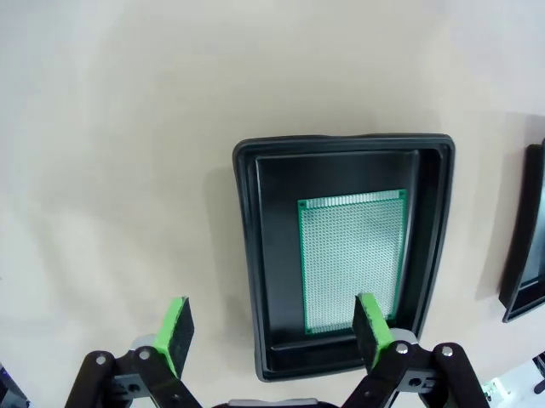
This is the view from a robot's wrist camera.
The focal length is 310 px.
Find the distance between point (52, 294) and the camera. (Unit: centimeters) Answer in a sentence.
Measured from the camera, point (52, 294) is 21.6 centimeters away.

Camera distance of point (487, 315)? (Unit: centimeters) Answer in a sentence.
Relative to the camera, point (487, 315) sits at a depth of 27.2 centimeters.

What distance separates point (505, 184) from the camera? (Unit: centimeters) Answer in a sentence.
In this image, the depth of point (505, 184) is roughly 21.6 centimeters.

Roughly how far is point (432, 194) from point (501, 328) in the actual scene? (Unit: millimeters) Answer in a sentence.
The straight-line distance between point (432, 194) and point (501, 328) is 259 millimeters.

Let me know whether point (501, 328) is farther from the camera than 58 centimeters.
nope

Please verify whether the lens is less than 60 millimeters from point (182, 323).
nope

